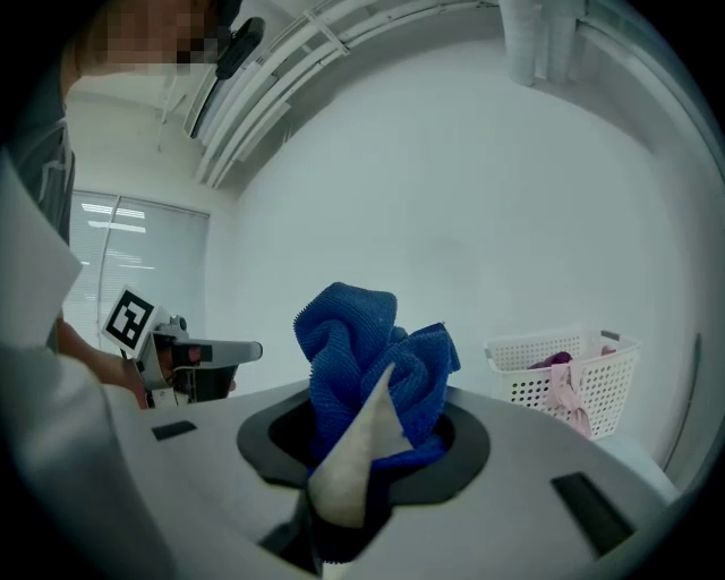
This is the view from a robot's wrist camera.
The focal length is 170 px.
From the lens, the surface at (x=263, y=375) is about 1.112 m away.
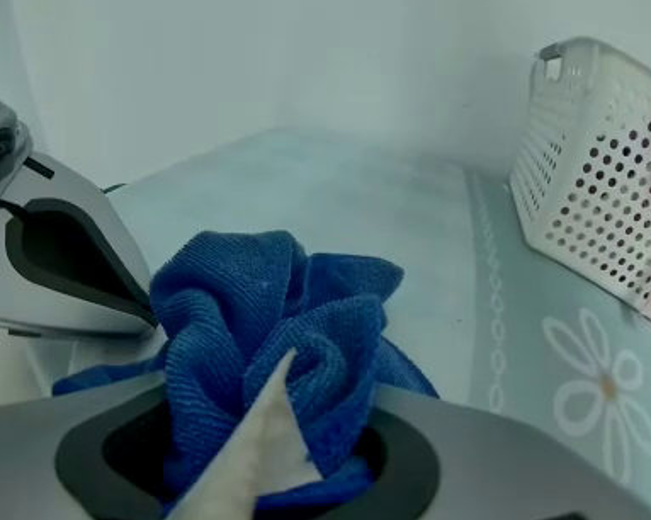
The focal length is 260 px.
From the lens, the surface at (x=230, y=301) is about 0.094 m away.
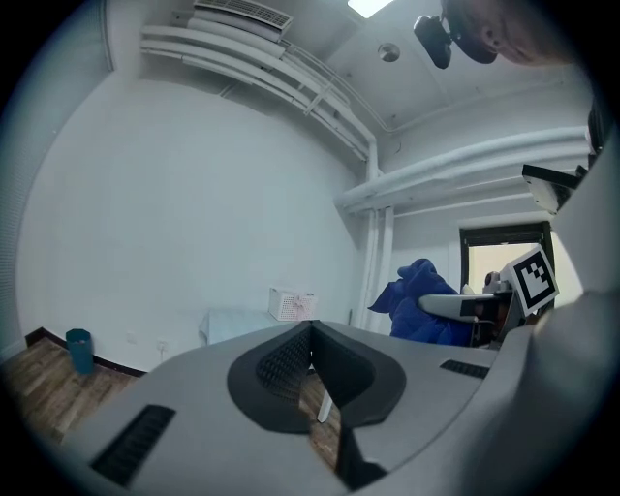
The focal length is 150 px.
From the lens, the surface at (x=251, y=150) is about 1.130 m away.
